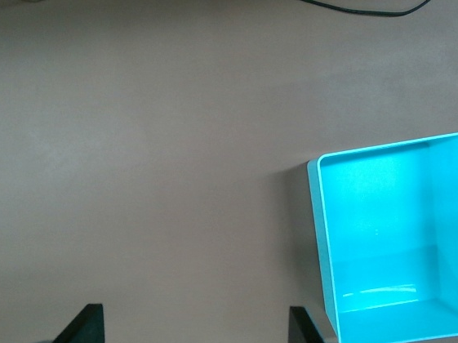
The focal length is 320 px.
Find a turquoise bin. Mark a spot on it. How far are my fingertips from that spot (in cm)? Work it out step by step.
Where the fingertips would meet: pixel (199, 312), depth ~ 16.4 cm
Turquoise bin: pixel (396, 204), depth ~ 58.3 cm
Forward = object depth - fingertip depth = 58.3 - 16.4 = 41.9 cm
Right of the fingertips ~ 33.8 cm
Down from the fingertips ~ -4.6 cm
Straight-line distance = sqrt(forward**2 + right**2 + down**2) = sqrt(41.9**2 + 33.8**2 + (-4.6)**2) = 54.0 cm
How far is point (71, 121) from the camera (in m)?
0.569
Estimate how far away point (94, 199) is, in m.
0.586
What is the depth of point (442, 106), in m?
0.558
